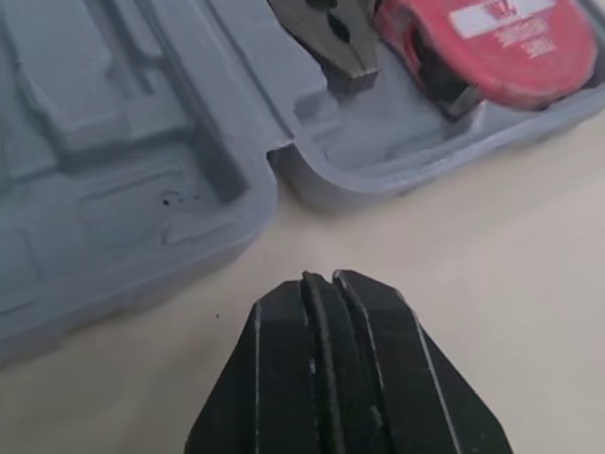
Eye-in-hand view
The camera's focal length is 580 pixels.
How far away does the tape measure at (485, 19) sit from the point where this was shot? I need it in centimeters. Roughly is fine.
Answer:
16
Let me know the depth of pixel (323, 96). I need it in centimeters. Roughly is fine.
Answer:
14
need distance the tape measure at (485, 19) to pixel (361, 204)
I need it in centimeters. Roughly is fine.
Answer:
7
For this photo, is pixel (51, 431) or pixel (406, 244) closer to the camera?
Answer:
pixel (51, 431)
